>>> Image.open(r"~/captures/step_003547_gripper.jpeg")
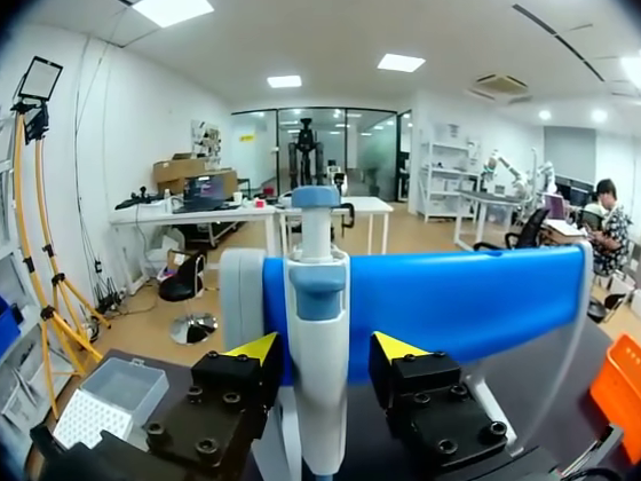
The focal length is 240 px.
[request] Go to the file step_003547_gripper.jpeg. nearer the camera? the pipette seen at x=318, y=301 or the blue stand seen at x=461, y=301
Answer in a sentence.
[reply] The pipette is closer.
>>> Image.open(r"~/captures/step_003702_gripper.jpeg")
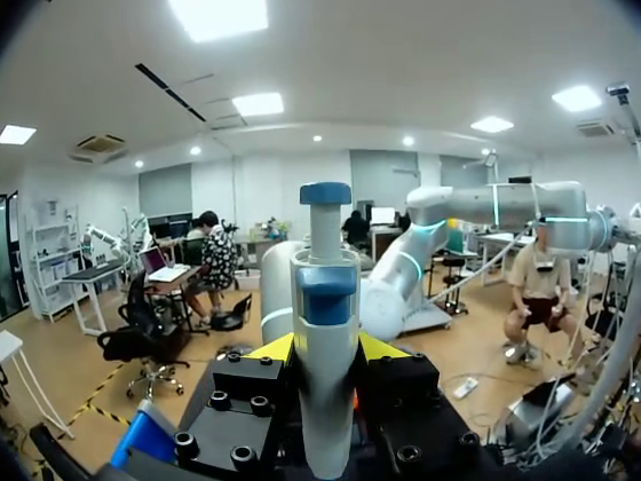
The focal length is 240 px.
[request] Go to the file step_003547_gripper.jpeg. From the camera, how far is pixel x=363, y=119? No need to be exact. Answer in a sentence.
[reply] It's roughly 5.1 m from the lens.
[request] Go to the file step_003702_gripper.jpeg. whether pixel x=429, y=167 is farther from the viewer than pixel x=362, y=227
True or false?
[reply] true
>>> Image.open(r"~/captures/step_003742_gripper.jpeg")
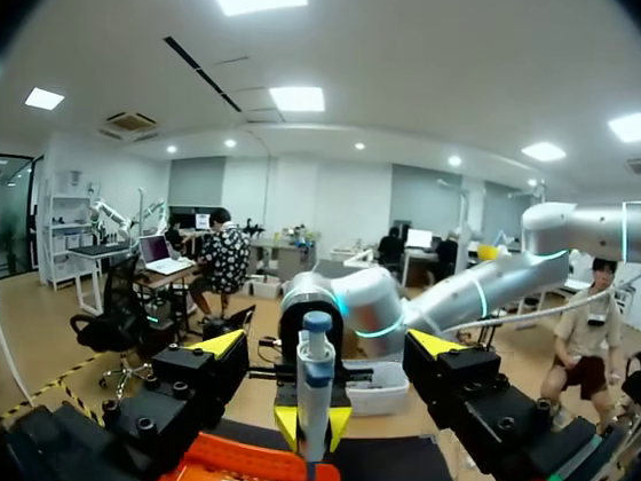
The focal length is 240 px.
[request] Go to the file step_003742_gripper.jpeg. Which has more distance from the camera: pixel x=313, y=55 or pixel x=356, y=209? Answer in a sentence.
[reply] Pixel x=356, y=209 is deeper.
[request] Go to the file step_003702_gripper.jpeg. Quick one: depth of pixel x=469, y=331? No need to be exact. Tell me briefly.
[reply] 2.0 m.
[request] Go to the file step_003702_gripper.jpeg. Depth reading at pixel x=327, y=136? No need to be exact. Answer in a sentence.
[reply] Pixel x=327, y=136 sits about 4.2 m away.
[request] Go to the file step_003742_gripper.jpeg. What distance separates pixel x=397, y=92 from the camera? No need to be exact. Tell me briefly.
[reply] Roughly 2.2 m from the viewpoint.
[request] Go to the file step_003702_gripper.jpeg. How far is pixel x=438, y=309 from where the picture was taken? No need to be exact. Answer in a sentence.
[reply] It's about 2.4 m away.
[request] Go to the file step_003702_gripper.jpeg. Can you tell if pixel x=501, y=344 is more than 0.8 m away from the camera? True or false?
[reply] true
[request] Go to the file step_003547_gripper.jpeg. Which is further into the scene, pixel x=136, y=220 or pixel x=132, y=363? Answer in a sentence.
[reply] Pixel x=136, y=220 is the more distant one.
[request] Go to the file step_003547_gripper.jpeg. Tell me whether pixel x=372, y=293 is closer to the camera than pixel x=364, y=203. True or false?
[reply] true
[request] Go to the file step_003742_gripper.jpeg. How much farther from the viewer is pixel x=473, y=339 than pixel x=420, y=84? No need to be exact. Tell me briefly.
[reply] Roughly 0.3 m farther from the camera.
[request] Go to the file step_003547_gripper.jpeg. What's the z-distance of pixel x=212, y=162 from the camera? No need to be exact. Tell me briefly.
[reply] About 4.2 m from the camera.
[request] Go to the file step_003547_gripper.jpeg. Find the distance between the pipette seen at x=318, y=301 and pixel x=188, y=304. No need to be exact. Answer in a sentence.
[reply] I'd say 2.0 m.
